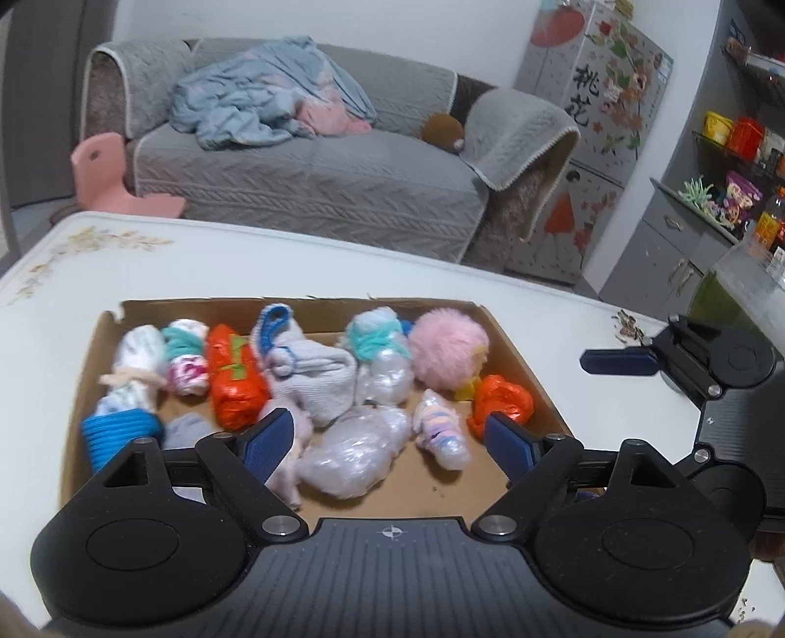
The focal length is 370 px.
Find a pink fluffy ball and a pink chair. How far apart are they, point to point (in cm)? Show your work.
Pink fluffy ball: at (449, 346), depth ≈ 27.8 cm
Pink chair: at (106, 174), depth ≈ 75.2 cm
Difference across the image ≈ 99.7 cm
Depth difference = 75.2 - 27.8 = 47.4 cm
Distance = √(difference across the image² + depth difference²) = √(99.7² + 47.4²) = 110.4 cm
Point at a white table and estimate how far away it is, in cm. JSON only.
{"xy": [295, 265], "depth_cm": 40.3}
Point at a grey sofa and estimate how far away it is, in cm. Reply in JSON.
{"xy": [314, 172], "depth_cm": 100.1}
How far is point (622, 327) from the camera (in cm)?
50.8
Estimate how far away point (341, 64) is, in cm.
124.0
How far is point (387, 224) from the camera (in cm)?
113.0
